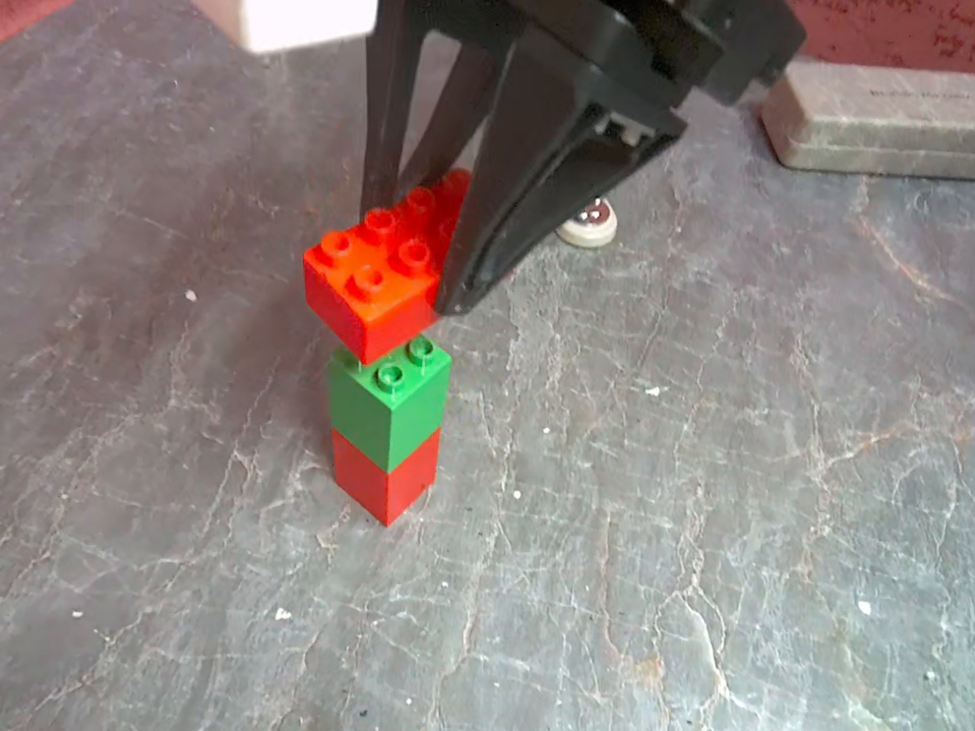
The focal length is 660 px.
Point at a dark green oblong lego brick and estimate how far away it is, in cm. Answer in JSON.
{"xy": [393, 394], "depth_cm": 22.8}
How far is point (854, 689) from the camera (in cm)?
25.6
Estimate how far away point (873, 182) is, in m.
0.44
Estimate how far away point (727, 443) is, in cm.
31.8
